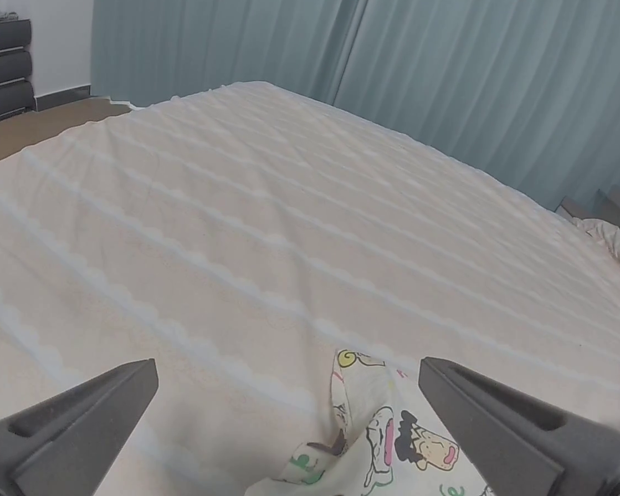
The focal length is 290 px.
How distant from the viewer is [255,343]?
22.3 centimetres

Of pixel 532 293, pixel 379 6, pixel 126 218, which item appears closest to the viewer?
pixel 126 218

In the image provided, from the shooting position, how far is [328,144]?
25.25 inches

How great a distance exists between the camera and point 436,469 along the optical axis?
181 mm

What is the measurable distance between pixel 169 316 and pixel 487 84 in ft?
4.684

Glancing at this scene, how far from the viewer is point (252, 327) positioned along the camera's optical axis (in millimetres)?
233

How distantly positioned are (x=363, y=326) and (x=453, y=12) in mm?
1326

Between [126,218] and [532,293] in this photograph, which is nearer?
[126,218]

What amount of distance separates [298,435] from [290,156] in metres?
0.454

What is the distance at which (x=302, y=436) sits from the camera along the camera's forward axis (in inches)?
7.07

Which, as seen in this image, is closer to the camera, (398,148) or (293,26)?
(398,148)

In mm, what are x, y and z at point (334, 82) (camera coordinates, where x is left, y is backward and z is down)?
(-121, -1179, -744)

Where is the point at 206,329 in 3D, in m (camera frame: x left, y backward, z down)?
(0.082, -0.218, 0.066)

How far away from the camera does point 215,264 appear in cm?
27.0

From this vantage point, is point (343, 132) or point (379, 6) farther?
point (379, 6)

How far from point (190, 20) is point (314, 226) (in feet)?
4.810

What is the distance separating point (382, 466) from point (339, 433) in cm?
3.8

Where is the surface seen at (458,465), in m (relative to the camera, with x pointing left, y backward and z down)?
(-0.120, -0.187, 0.174)

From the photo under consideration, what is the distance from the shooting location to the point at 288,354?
22.5 centimetres

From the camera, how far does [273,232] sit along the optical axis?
33.4 cm

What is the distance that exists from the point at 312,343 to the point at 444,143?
50.89 inches

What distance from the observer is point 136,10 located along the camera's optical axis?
3.614 ft

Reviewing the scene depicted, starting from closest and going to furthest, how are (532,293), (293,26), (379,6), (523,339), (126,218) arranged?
1. (126,218)
2. (523,339)
3. (532,293)
4. (379,6)
5. (293,26)
